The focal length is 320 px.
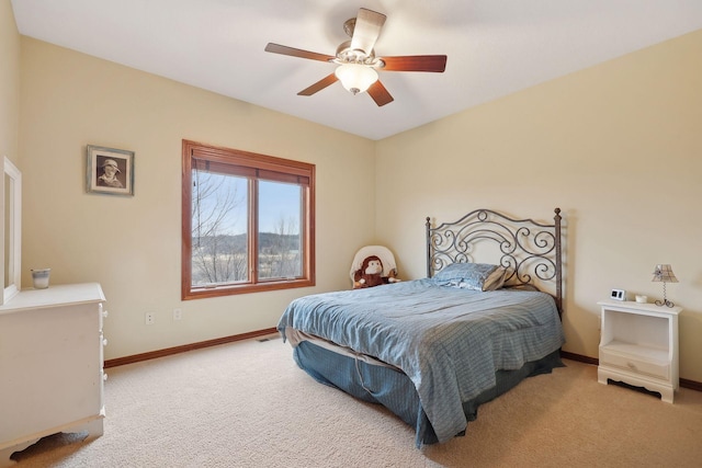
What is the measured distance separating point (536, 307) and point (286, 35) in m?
2.88

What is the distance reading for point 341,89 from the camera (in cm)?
325

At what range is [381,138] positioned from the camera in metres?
4.77

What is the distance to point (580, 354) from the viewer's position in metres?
2.88

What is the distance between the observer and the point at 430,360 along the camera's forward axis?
1657 mm

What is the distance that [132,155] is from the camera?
2830mm

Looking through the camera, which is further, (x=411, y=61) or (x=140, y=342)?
(x=140, y=342)

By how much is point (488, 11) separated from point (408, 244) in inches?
110

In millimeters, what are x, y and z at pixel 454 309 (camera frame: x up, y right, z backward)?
(-540, 739, -2275)

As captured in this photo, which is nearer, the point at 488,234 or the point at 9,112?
the point at 9,112

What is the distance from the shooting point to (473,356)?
73.2 inches

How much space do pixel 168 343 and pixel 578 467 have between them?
10.5 feet

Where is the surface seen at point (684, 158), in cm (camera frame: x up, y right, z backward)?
(57, 250, -239)

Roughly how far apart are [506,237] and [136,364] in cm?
375

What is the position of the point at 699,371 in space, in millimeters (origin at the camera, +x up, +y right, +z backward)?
(-1002, 2546, -2332)

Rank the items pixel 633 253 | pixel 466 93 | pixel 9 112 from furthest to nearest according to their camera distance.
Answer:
pixel 466 93, pixel 633 253, pixel 9 112

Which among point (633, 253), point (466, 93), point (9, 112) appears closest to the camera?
point (9, 112)

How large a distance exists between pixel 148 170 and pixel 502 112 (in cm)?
359

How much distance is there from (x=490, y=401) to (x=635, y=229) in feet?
6.06

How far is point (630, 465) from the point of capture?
5.07 feet

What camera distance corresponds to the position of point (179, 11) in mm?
2152

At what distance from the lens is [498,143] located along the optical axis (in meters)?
3.46
